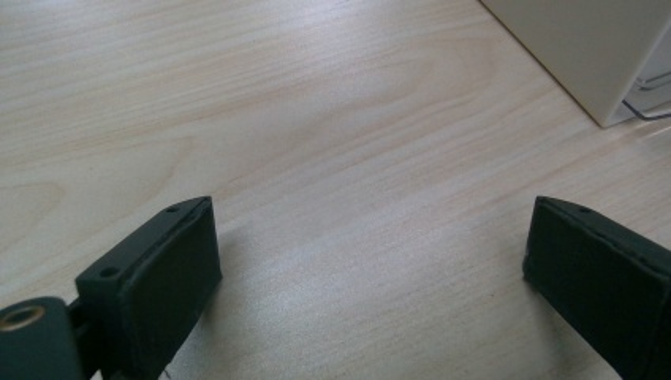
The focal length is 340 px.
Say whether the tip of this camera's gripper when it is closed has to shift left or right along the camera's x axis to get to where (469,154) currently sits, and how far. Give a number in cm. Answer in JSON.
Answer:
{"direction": "right", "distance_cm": 4.0}

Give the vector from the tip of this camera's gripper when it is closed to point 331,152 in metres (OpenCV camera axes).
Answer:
(-0.011, -0.022, 0.016)

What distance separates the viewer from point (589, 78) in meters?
0.130

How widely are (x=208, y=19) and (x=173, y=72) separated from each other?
0.134 ft

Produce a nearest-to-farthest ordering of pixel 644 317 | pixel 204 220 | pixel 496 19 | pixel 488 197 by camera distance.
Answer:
pixel 644 317 → pixel 204 220 → pixel 488 197 → pixel 496 19

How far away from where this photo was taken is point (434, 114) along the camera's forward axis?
138 mm

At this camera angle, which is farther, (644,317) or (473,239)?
(473,239)

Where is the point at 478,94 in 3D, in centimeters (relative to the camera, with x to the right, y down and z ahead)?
(6.0, -4.0, 14.3)

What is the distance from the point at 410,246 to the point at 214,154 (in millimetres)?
80

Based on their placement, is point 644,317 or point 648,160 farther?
point 648,160

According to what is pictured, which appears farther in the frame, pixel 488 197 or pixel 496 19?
pixel 496 19

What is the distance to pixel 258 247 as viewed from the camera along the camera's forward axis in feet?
0.357

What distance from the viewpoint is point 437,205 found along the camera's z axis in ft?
0.380

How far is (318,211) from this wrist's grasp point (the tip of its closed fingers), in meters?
0.015

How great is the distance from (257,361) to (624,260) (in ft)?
0.275

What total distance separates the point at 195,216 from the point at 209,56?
0.108 metres

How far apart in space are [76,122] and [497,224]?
16.7 cm

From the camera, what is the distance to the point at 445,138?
13.2 cm

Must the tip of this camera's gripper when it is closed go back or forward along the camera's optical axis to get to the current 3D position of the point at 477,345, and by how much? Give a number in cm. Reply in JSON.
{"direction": "back", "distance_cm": 2.5}

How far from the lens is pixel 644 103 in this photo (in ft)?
0.415

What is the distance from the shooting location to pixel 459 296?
9.7 cm

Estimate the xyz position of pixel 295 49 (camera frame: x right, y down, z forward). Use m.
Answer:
(-0.019, -0.066, 0.162)

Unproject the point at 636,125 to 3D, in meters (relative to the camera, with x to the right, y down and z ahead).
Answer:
(0.114, -0.024, 0.129)

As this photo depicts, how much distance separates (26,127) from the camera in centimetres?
14.0

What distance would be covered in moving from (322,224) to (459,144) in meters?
0.061

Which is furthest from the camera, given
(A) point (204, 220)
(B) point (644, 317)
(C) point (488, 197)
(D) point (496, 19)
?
(D) point (496, 19)

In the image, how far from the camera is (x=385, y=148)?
0.427ft
